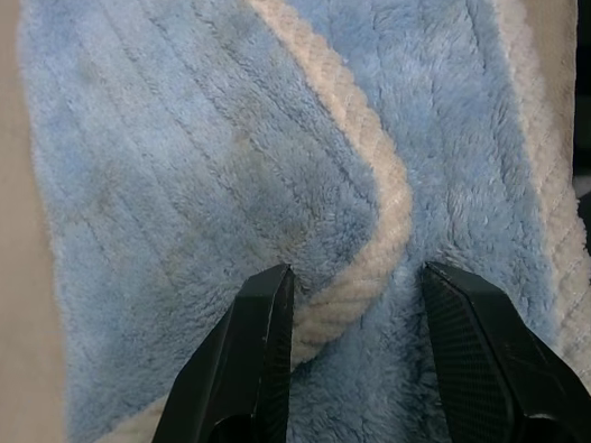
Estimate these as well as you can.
Operator: Tell me the distance between the camera and the point at <465, 88>. (in mm)
Robot: 103 mm.
Operator: Tell me the distance between the camera and the point at <560, 382>. (in mm)
Robot: It's 60 mm away.
Operator: Find the distance between the point at <320, 148> and the camera. (in mm)
Robot: I'd say 109 mm.
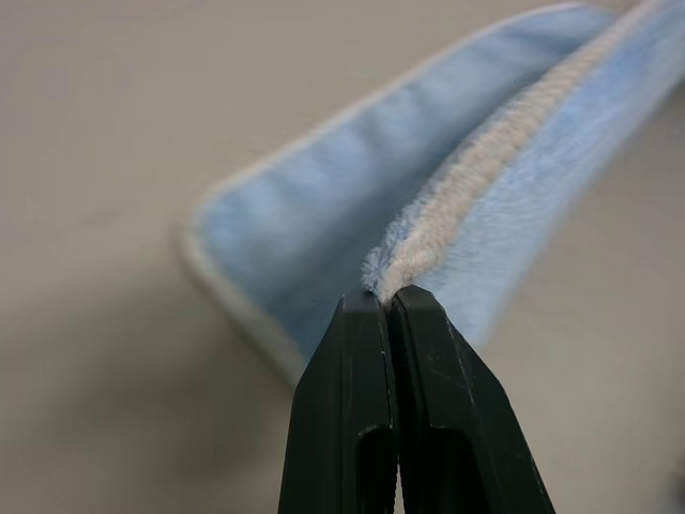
Operator: Tell me the distance between the camera and the point at <216, 332>. (in mm)
Robot: 163 mm.
Operator: Tell me the distance between the camera and the point at <351, 304>. (in mm)
Robot: It's 81 mm away.
Operator: Find the distance between the point at <340, 207> and the camera. (in mm)
Robot: I'd say 203 mm.
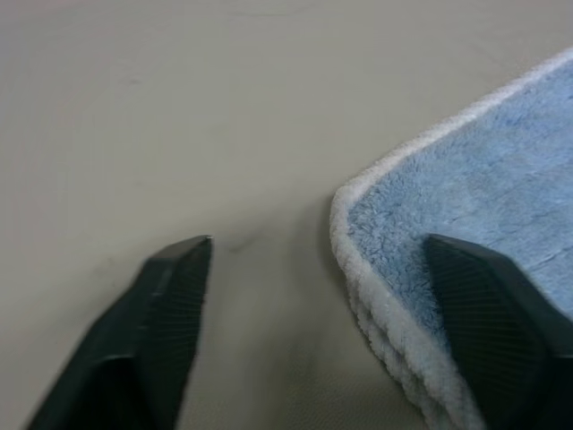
Operator: Tell me the distance between the camera and the point at <503, 305>. (in mm)
Robot: 67 mm.
Operator: Tell me the distance between the camera and the point at <259, 259>. (in mm)
Robot: It's 119 mm away.
Operator: Find the distance between the point at <444, 330> and the camera. (in mm)
Robot: I'd say 85 mm.
